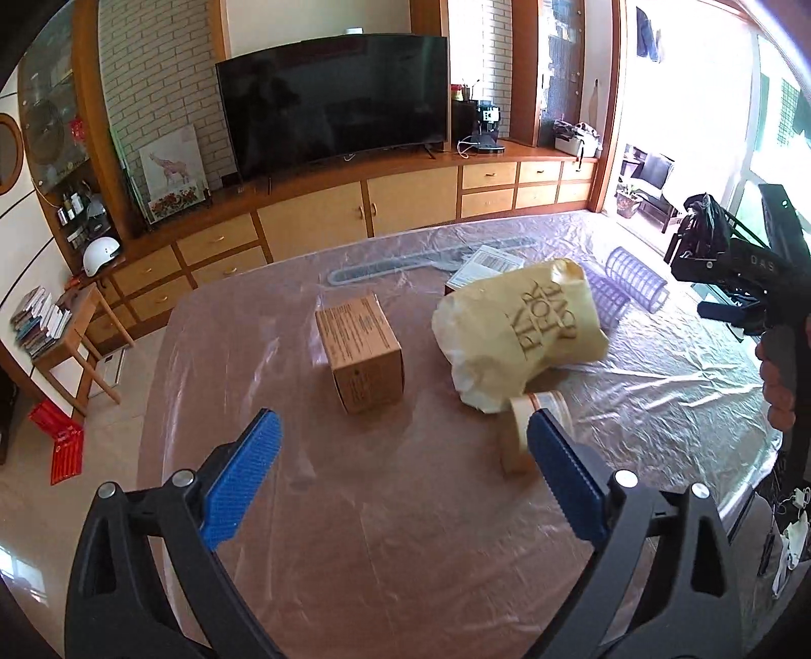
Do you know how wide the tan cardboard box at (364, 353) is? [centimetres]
4.3 centimeters
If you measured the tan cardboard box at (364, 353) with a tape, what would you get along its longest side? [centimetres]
Somewhere around 7.5 centimeters.
